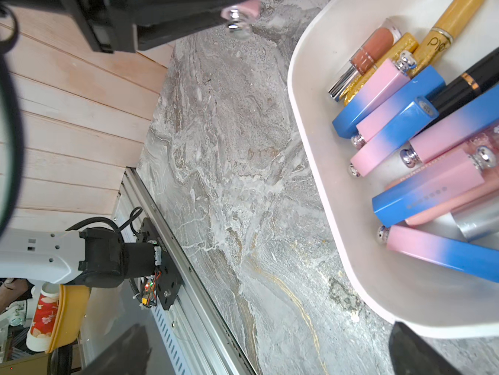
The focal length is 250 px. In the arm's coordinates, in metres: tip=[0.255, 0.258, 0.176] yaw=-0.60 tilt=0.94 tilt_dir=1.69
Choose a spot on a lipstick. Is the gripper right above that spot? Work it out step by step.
Lipstick: pixel (479, 261)
Going straight down, the gripper lands at: (371, 300)
Offset right in the image ≈ 0.055 m
Offset up in the image ≈ 0.024 m
Image right, in the arm's axes = (cos(yaw), sin(yaw)) = (cos(-0.60), sin(-0.60)) = (0.825, -0.565)
Image up, in the arm's axes = (-sin(yaw), cos(yaw)) = (0.565, 0.825)
Move = offset right · image right + offset up · image up = 0.055 · (0.825, -0.565) + 0.024 · (0.565, 0.825) = (0.059, -0.011) m
Target = tip + move = (0.255, 0.258) + (0.059, -0.011) = (0.314, 0.247) m
Distance to move = √(0.059² + (-0.011)²) = 0.060 m
Lined up (within 0.02 m)? 0.060 ≥ 0.02, so no
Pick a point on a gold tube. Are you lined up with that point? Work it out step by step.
Gold tube: pixel (407, 44)
Going straight down, the gripper lands at: (371, 300)
Offset right in the image ≈ 0.027 m
Offset up in the image ≈ 0.191 m
Image right, in the arm's axes = (cos(yaw), sin(yaw)) = (cos(-0.60), sin(-0.60)) = (0.825, -0.565)
Image up, in the arm's axes = (-sin(yaw), cos(yaw)) = (0.565, 0.825)
Move = offset right · image right + offset up · image up = 0.027 · (0.825, -0.565) + 0.191 · (0.565, 0.825) = (0.130, 0.142) m
Target = tip + move = (0.255, 0.258) + (0.130, 0.142) = (0.385, 0.400) m
Distance to move = √(0.130² + 0.142²) = 0.193 m
Lined up (within 0.02 m)? 0.193 ≥ 0.02, so no
